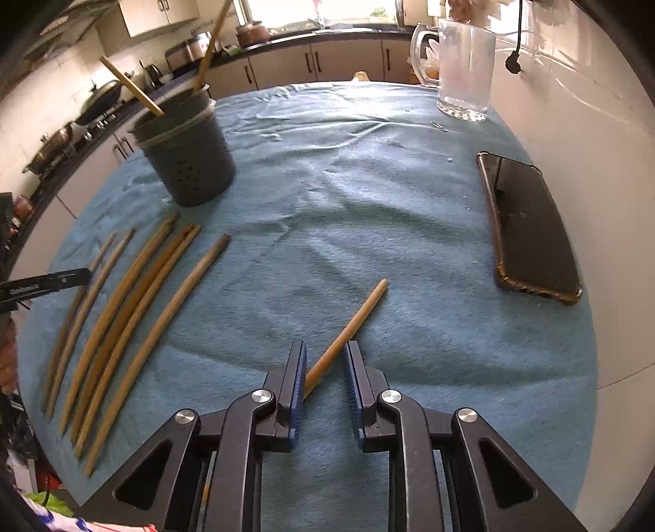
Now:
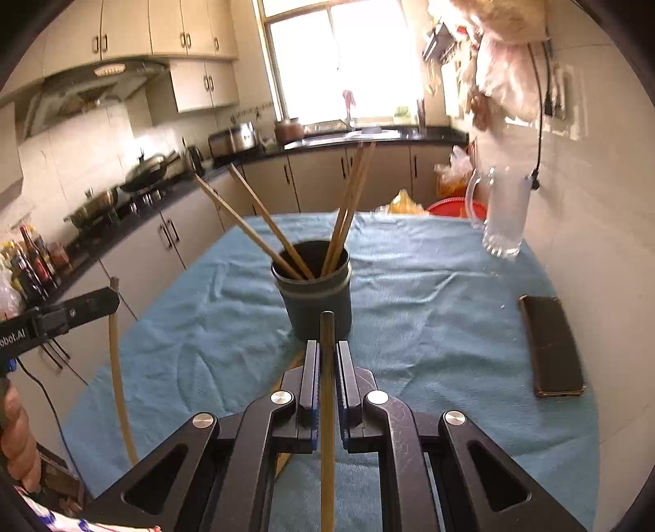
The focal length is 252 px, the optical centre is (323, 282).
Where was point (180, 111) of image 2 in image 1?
[133, 36]
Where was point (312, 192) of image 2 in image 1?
hidden
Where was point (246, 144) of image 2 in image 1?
[204, 51]
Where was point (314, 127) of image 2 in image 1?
[280, 29]
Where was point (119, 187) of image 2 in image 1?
[73, 122]
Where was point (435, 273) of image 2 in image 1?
[360, 122]
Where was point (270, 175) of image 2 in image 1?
[231, 77]
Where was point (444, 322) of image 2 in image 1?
[356, 167]
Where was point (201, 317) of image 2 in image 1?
[110, 207]
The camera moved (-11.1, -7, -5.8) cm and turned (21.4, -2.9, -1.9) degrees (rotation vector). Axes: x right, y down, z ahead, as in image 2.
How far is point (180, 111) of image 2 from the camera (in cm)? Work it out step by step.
Match in image 1: (133, 36)
Lens distortion: too large to triangulate
Depth by eye ~ 117.0 cm
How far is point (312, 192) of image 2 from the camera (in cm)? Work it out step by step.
Match in image 1: hidden, so can't triangulate
Depth by eye ~ 154.1 cm
